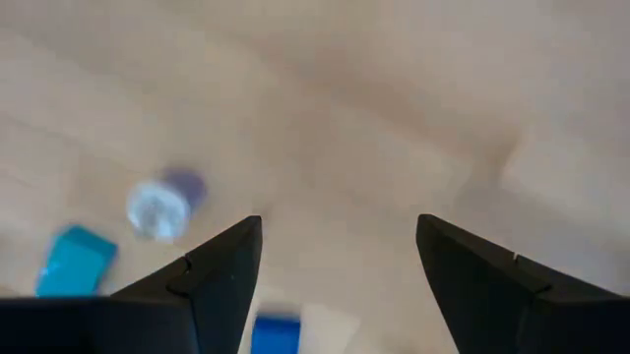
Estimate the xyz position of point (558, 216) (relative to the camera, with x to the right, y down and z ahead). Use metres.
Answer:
(0.160, 0.027, 0.206)

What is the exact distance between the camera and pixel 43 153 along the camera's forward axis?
0.207m

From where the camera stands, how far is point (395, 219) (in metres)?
0.212

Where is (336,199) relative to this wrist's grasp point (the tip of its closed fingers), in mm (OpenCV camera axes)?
(4, -3, 100)

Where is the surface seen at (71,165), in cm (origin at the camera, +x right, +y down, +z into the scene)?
(-16.0, -0.6, 20.9)

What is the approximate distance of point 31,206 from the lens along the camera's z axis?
22.1 cm

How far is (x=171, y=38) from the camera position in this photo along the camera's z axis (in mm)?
179

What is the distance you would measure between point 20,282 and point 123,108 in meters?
0.174

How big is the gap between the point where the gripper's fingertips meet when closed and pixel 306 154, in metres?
0.097

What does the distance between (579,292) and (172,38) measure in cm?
20.2

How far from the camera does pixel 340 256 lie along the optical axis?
0.224 metres

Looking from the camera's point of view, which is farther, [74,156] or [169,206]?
[74,156]

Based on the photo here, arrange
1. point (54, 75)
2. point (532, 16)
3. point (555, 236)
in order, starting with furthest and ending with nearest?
point (555, 236)
point (54, 75)
point (532, 16)

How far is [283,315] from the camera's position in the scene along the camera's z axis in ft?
0.805

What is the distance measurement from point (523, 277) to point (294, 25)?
16.0 cm

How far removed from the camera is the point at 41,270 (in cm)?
24.0

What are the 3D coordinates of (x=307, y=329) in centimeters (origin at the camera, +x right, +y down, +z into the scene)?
(-0.5, 12.2, 25.0)

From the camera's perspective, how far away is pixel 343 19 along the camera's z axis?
17.2 centimetres

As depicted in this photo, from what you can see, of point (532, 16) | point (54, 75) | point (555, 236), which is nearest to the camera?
point (532, 16)

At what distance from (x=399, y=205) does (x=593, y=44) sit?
13.6cm

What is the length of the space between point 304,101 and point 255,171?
5.5 cm

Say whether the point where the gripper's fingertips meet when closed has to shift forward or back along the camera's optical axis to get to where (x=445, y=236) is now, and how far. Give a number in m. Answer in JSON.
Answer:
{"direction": "back", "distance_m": 0.022}

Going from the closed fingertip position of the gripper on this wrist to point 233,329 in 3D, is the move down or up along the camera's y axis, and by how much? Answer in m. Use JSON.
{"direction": "down", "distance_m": 0.021}

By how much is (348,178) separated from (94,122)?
16.4cm

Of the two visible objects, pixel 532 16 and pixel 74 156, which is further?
pixel 74 156

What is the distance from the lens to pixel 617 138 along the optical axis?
187 mm
